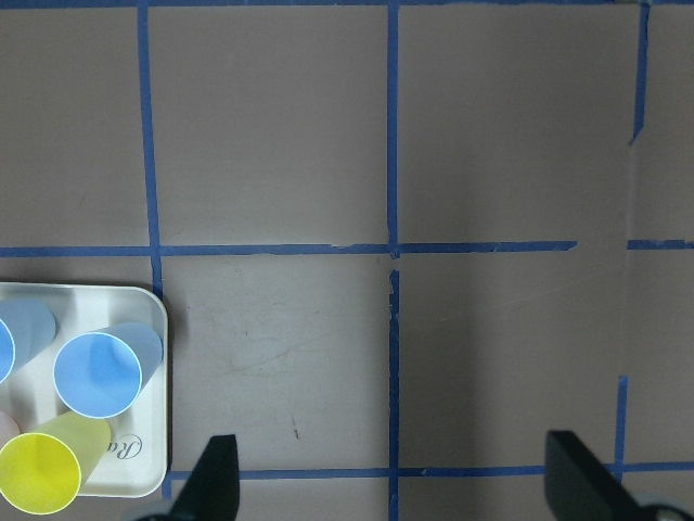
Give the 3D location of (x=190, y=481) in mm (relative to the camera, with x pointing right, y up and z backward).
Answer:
(-38, -52, -119)

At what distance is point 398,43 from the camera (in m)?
0.483

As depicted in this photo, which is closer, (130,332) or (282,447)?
(130,332)

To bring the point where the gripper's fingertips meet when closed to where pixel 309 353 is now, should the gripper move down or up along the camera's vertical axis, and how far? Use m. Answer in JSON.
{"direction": "down", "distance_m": 0.036}

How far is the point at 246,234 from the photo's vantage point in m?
0.503

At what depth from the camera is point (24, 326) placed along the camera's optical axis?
1.473 feet

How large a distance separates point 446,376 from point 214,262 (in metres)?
0.265

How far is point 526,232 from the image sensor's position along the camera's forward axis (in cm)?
50.6

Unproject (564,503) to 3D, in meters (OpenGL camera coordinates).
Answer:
(0.057, -0.064, -0.133)

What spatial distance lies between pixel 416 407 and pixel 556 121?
1.053 feet

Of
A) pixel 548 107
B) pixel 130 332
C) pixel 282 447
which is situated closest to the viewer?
pixel 130 332

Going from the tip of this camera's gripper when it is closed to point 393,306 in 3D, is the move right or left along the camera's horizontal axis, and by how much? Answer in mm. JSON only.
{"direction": "right", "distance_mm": 31}

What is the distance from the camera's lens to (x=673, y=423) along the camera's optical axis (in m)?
0.532

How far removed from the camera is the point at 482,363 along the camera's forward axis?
0.521 metres

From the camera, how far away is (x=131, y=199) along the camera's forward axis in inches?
19.57

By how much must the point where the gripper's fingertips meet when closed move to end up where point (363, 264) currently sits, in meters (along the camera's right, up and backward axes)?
(0.001, 0.056, -0.347)

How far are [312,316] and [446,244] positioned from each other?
0.153 metres

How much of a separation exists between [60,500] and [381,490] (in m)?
0.307

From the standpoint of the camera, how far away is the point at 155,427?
522mm

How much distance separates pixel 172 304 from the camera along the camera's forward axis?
51.0 centimetres

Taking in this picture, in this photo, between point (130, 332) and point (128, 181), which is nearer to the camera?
point (130, 332)

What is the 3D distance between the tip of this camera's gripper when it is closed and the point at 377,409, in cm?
37.7

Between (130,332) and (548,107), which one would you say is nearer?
(130,332)

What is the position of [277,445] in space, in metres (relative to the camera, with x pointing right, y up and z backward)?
(-0.077, -0.192, -0.528)

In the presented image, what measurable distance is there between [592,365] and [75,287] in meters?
0.531

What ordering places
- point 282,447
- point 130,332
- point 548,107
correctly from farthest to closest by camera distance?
point 282,447 → point 548,107 → point 130,332

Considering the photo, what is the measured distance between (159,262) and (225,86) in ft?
0.605
